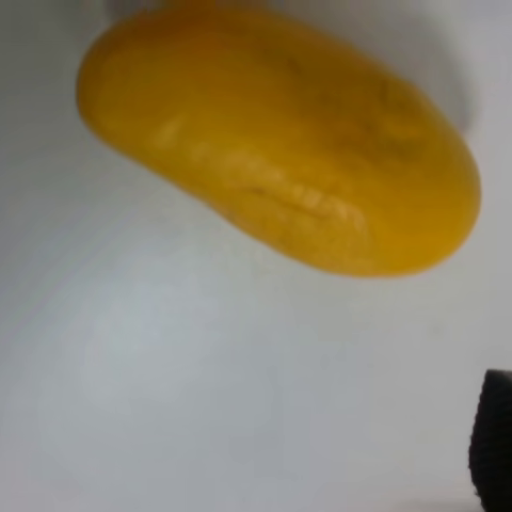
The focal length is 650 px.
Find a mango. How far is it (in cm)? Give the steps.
Pixel: (280, 150)
Opposite edges: (115, 26), (463, 241)
Apparent size = √((463 - 115)² + (241 - 26)²) = 409 px
Actual size ≈ 11.4 cm
Distance = focal length × actual size / apparent size = 650 × 11.4 / 409 = 18.1 cm
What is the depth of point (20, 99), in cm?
20.5
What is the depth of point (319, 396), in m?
0.25
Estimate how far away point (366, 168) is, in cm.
17.0
